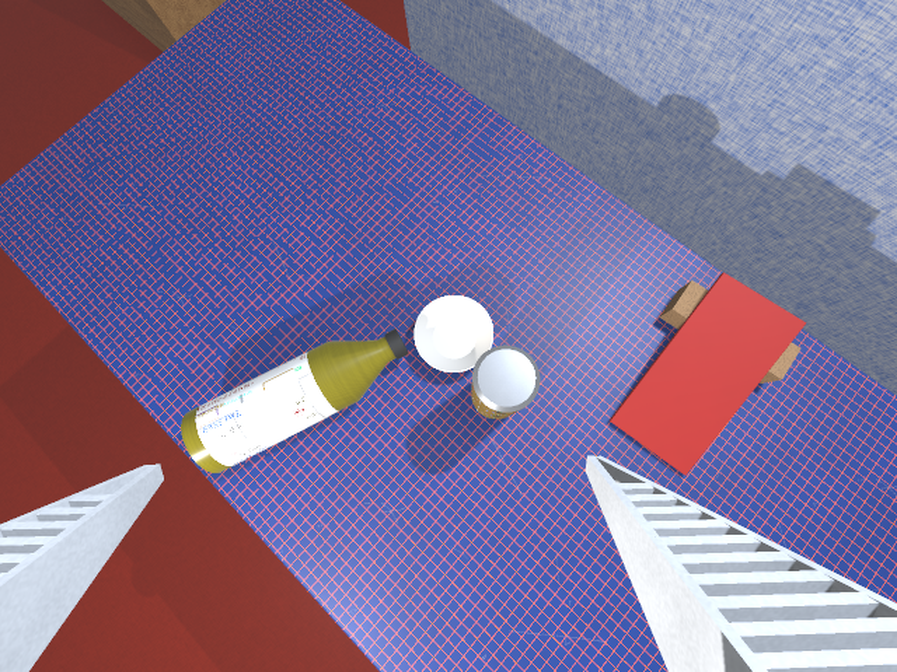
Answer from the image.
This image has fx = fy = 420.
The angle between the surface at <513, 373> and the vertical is 90°.
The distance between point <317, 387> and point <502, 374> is 182 millimeters.
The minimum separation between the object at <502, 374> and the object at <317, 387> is 73 millimeters.
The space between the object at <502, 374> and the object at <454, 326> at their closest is 8 millimeters.
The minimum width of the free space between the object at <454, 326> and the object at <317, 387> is 10 millimeters.
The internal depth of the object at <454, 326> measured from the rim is 21 millimeters.
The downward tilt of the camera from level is 76°.
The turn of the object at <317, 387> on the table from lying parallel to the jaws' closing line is 26°.
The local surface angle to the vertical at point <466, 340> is 89°.
